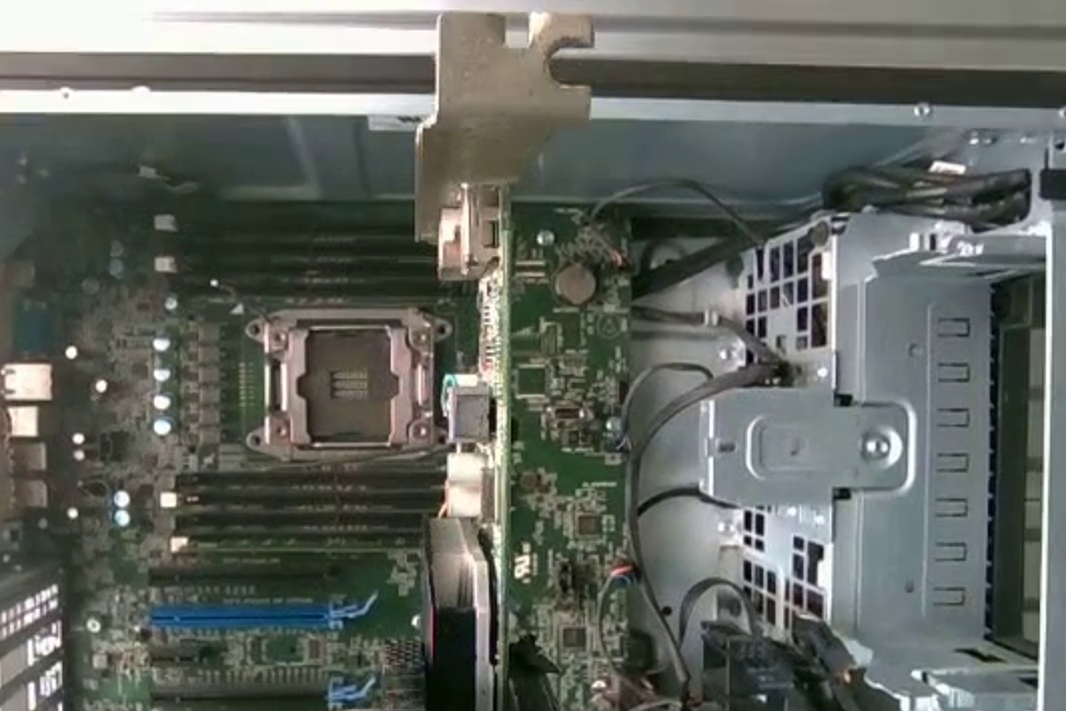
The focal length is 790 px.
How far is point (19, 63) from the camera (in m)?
0.24
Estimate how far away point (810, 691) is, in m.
0.33
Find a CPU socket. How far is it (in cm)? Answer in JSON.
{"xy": [347, 371], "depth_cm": 39.5}
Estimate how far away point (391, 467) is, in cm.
39.6
